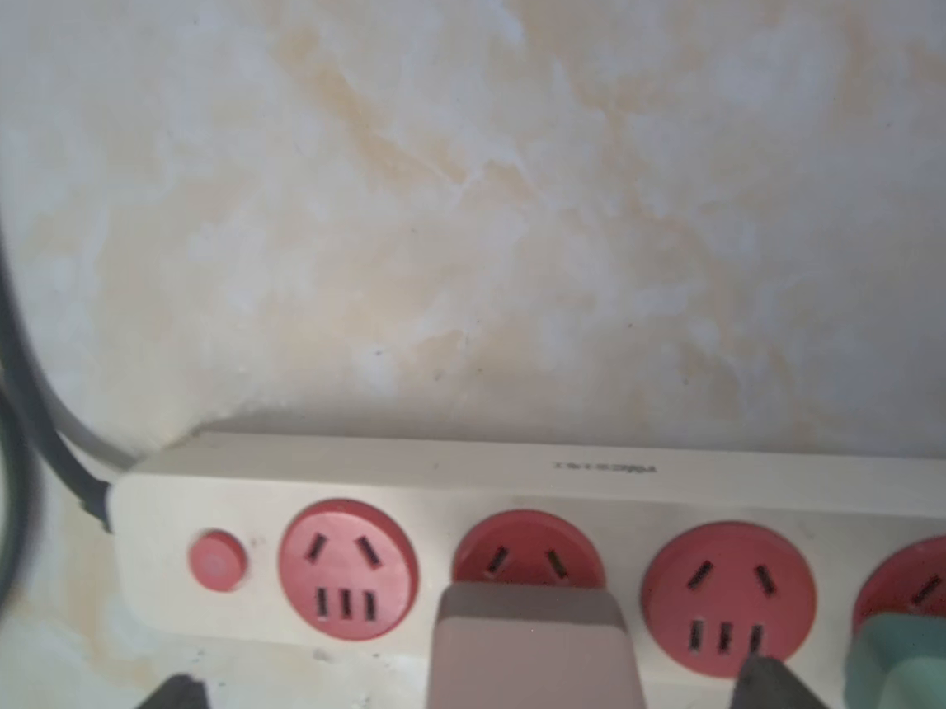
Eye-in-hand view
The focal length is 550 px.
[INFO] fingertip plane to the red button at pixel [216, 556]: 0.05m
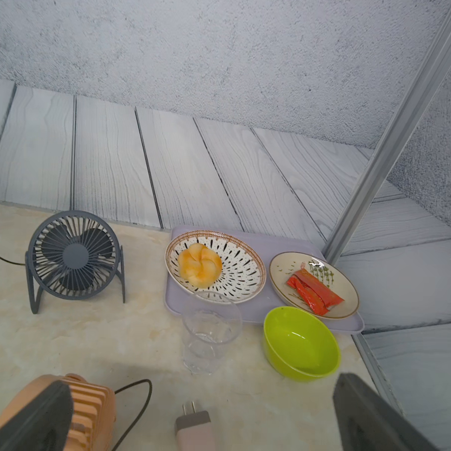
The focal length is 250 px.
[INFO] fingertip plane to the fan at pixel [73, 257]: 0.26m
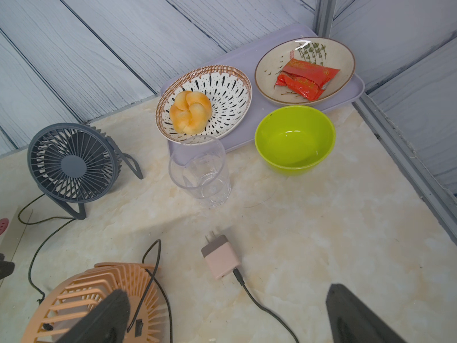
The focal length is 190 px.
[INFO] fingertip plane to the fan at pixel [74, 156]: 0.24m
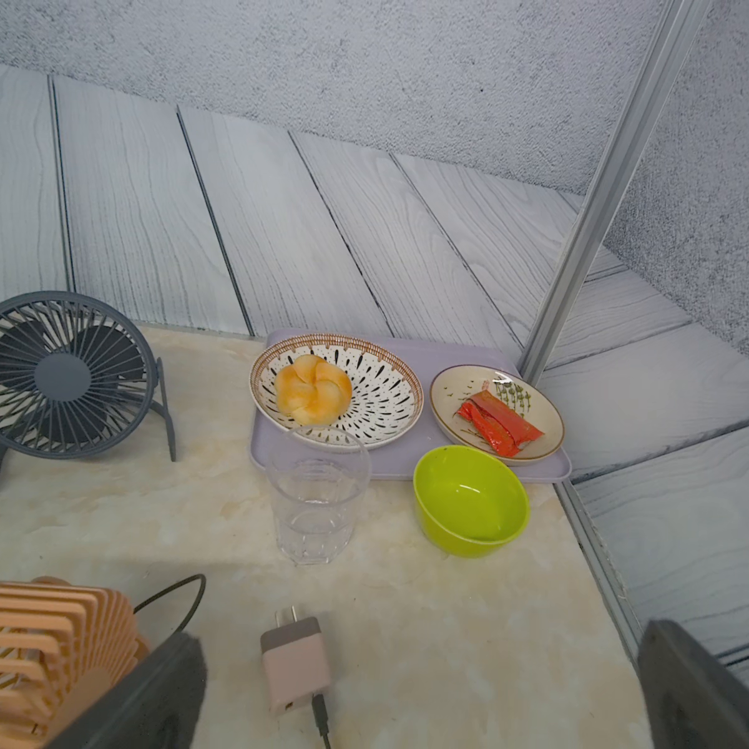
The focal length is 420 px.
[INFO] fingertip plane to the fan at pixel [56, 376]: 0.24m
